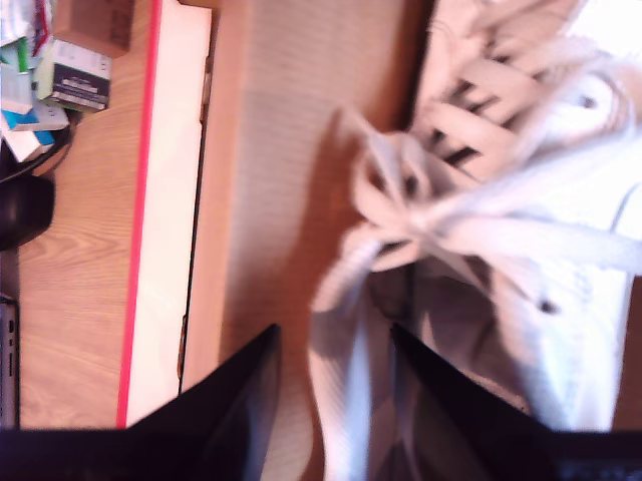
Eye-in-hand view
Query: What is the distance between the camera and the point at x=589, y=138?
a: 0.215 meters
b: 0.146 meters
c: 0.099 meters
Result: c
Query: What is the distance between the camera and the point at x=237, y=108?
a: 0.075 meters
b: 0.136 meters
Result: b
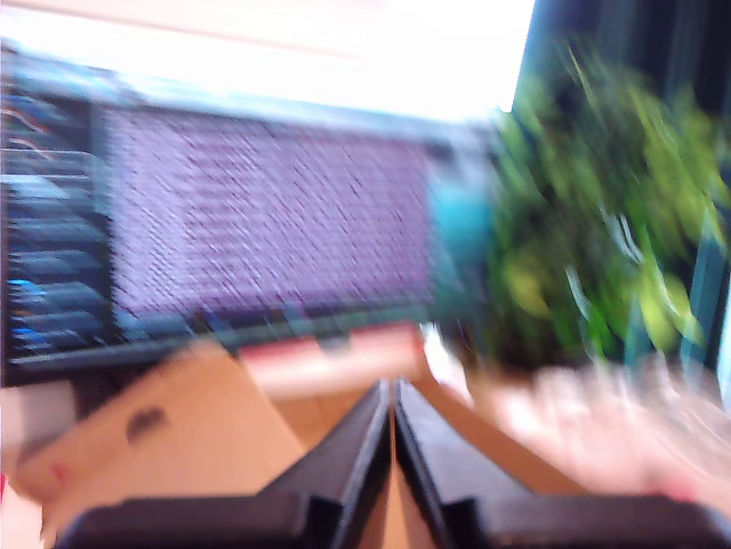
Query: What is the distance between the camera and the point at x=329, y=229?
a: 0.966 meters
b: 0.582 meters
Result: b
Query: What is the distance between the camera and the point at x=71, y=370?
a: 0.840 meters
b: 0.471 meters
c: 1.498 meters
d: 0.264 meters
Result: b
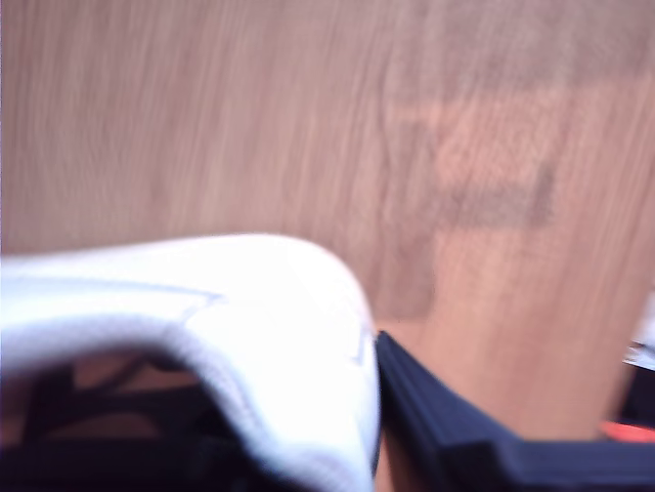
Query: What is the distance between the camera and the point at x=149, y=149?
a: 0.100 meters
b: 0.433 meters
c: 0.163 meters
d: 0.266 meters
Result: c
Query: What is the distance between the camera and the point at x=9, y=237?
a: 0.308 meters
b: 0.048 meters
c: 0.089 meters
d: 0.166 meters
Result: d
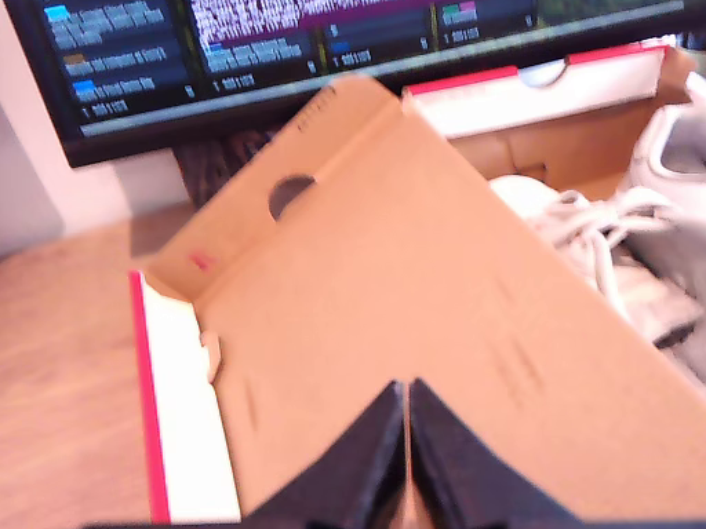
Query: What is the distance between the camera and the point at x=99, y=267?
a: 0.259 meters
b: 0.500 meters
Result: b
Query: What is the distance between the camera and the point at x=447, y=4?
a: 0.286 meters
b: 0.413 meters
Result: b
